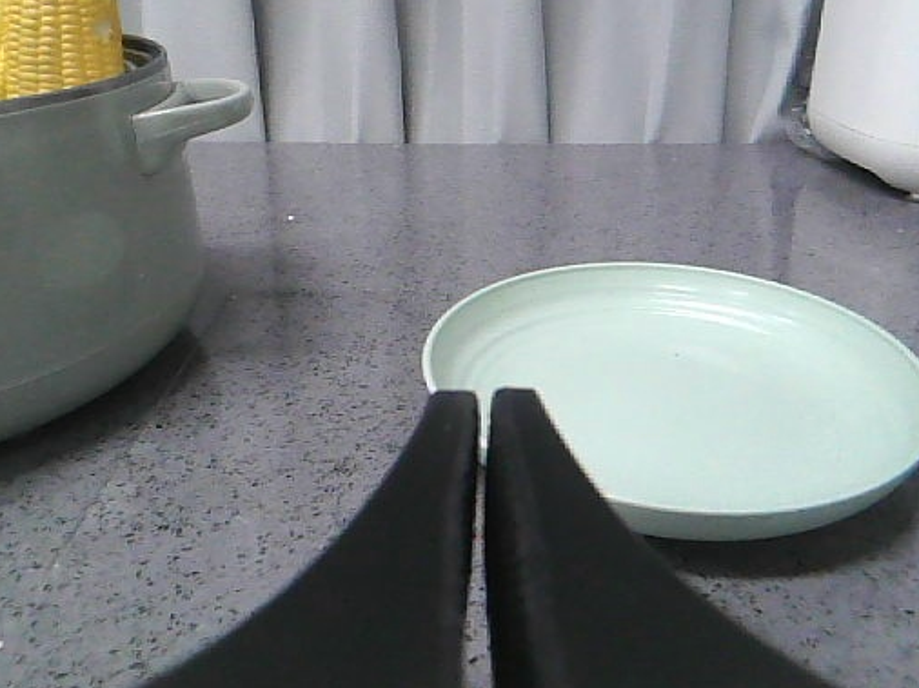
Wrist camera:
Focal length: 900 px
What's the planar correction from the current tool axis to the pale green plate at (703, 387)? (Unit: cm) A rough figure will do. It's 9cm right and 13cm down in the gripper's frame.
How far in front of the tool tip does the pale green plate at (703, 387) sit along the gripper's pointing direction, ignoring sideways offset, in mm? Roughly 231mm ahead of the tips.
